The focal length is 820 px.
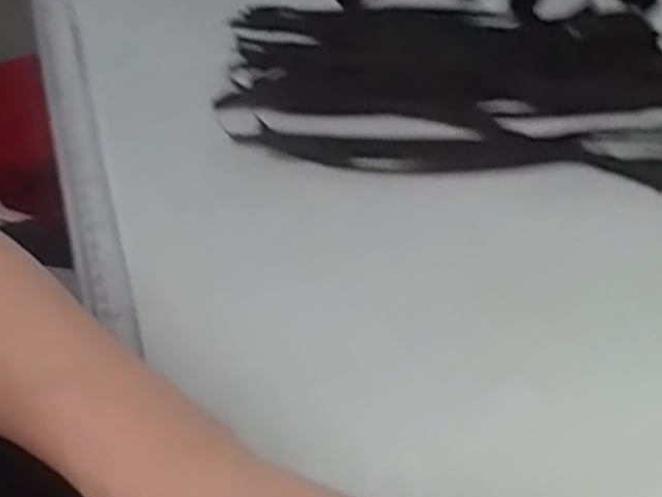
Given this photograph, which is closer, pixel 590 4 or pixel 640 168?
pixel 640 168

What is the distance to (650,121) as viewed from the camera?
41.7 cm

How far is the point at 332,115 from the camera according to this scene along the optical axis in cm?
41.6

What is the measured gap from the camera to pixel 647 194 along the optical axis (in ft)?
1.319

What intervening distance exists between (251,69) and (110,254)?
0.124 metres

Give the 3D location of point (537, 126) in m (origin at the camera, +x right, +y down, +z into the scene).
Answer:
(0.101, -0.060, 0.414)

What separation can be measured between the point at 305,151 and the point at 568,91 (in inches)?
5.44

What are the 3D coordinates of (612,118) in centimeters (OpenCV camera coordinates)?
(13.7, -6.4, 41.8)

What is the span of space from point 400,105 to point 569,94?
8.7cm

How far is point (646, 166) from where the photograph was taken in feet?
1.326

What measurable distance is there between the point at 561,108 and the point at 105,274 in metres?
0.240

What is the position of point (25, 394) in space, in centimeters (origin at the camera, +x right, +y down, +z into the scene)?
(-9.5, 4.5, 24.8)

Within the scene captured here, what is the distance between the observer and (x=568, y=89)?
430 mm

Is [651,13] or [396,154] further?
[651,13]

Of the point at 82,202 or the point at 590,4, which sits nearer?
the point at 82,202

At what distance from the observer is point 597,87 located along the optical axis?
1.411ft

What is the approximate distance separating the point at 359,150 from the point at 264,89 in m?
0.062

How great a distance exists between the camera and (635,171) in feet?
1.327

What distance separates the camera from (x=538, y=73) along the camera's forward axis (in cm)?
43.6

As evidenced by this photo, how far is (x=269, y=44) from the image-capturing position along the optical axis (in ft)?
1.450

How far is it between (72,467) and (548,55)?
1.064 feet
